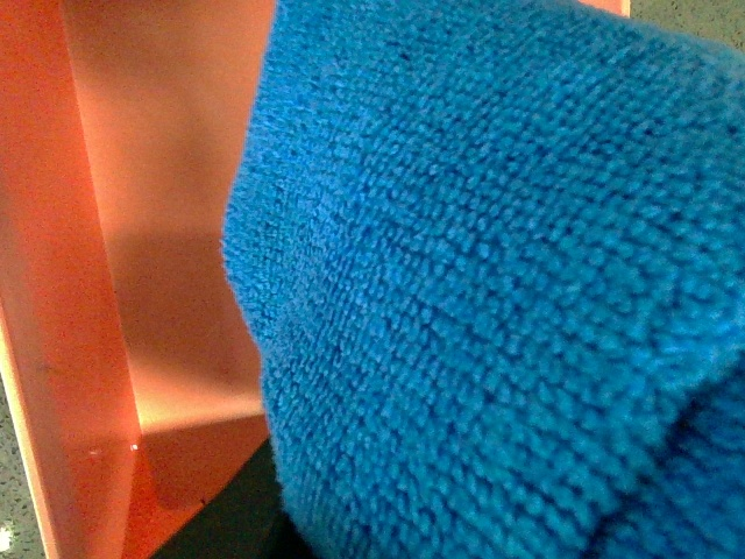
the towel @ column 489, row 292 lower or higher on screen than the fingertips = higher
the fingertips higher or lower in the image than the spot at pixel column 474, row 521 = higher
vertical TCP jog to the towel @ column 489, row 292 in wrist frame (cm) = 3.8 up
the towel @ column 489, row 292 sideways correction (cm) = 0.8 to the right
